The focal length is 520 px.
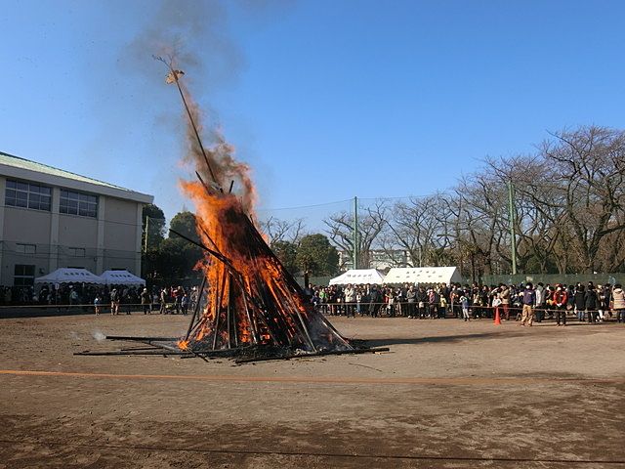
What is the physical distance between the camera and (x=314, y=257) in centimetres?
4900

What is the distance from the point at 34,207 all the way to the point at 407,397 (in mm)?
38400

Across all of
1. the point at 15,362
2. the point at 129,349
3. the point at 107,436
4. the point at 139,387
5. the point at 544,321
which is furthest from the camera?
the point at 544,321

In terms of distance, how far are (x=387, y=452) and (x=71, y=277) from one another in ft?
106

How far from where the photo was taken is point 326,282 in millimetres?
37219

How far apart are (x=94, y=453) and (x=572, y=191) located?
1386 inches

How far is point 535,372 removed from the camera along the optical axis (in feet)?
31.2

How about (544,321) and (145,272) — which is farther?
(145,272)

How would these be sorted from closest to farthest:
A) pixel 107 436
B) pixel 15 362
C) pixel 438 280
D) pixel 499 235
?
pixel 107 436 → pixel 15 362 → pixel 438 280 → pixel 499 235

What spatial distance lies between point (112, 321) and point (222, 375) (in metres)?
15.0

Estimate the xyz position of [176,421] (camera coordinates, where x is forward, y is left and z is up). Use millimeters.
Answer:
(6133, 1620, -2224)

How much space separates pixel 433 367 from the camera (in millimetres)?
10141

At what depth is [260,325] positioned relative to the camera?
1211 cm

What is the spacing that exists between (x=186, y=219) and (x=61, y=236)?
12.8 m

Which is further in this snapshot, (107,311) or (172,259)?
(172,259)

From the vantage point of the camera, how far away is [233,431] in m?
5.75

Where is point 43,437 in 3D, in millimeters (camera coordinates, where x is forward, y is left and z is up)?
(5504, 2871, -2163)

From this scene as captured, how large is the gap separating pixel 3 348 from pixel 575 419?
1282 cm

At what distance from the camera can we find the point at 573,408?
22.1 ft

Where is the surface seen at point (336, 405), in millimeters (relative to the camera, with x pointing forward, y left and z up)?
(6988, -324, -2309)

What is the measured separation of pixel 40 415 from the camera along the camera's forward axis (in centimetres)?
638

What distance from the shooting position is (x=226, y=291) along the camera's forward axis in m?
12.4
